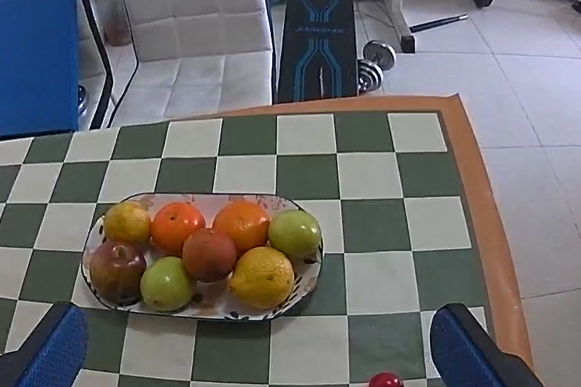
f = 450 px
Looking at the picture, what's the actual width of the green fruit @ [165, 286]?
52 mm.
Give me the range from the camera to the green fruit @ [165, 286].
432 mm.
